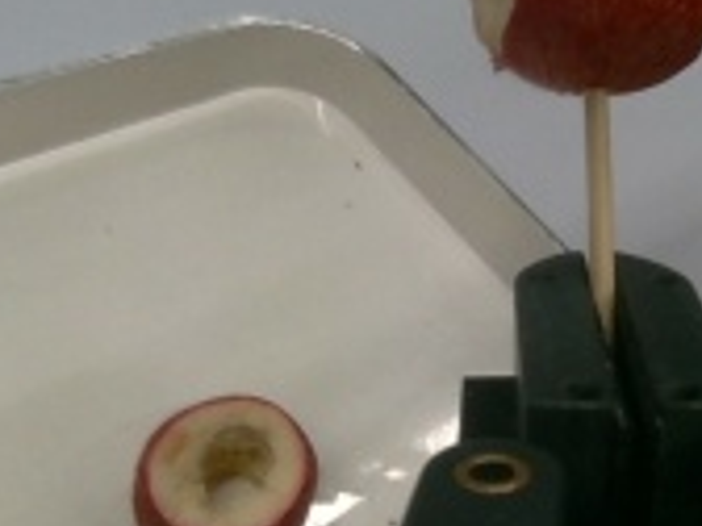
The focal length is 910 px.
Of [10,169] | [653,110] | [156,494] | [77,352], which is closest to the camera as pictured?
[156,494]

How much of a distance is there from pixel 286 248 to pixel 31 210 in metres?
0.056

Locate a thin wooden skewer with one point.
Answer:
[599,185]

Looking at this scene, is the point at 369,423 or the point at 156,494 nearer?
the point at 156,494

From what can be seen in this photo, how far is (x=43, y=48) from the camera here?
249 mm

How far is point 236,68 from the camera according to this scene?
24.6cm

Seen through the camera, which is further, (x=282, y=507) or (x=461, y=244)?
(x=461, y=244)

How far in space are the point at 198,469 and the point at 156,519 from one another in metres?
0.011

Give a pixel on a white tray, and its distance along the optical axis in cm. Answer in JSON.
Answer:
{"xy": [10, 256], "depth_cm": 20.6}

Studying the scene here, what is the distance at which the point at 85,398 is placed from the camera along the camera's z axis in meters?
0.188

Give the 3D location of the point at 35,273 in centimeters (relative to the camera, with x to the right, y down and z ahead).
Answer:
(-6.5, 0.2, 20.4)

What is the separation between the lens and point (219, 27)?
238mm

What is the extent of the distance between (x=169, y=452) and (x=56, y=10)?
0.476 ft

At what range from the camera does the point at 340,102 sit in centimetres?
25.1

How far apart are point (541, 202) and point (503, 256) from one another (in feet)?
0.110

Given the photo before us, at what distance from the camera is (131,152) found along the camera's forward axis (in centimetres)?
23.0

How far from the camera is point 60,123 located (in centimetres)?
22.4

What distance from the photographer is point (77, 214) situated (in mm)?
215

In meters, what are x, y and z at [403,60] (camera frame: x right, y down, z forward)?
(0.017, -0.061, 0.276)
